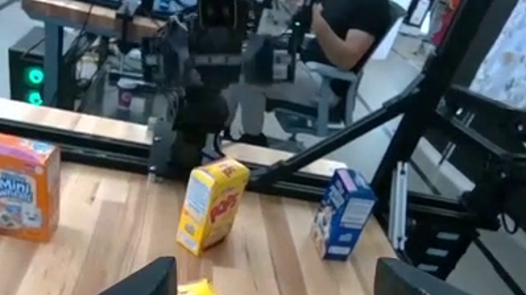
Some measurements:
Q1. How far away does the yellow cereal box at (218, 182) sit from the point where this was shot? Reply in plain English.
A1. About 53.3 cm from the camera.

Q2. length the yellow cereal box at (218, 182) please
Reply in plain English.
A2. Roughly 13.6 cm at its longest.

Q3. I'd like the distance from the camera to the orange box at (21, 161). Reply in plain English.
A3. It's about 47.3 cm away.

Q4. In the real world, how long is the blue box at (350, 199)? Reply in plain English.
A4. Around 13.6 cm, longest side.

